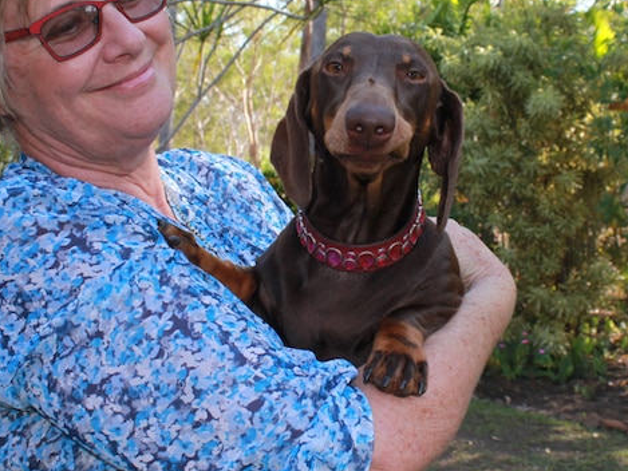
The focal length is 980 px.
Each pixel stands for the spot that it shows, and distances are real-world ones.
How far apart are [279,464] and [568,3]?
287 inches

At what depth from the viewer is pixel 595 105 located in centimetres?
742

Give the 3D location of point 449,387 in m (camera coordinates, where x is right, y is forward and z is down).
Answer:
(0.20, 1.48, 0.23)

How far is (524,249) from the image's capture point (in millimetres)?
7358

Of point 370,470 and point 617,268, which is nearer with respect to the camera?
point 370,470

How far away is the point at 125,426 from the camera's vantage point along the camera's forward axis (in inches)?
49.2

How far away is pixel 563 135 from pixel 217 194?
5.75m

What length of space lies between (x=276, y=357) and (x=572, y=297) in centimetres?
623

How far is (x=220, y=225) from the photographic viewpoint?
2.03 m

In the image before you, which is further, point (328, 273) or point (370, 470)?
point (328, 273)

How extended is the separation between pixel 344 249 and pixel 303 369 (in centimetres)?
52

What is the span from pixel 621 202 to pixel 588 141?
521 mm

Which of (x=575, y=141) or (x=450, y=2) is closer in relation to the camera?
(x=575, y=141)

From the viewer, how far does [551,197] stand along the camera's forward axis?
7322 mm

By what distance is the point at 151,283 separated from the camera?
1.30 metres

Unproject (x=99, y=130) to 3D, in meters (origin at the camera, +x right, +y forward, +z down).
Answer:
(-0.35, 1.59, -0.17)

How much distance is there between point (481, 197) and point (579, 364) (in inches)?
55.5

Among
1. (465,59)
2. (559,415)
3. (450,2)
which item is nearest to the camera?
(559,415)

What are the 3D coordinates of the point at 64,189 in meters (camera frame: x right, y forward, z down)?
(-0.37, 1.49, -0.07)

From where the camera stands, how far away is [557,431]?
5.98m

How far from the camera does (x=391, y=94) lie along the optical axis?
1.80 metres

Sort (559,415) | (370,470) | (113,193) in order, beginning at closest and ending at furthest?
(370,470) → (113,193) → (559,415)

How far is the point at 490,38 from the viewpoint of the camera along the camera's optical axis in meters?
7.52
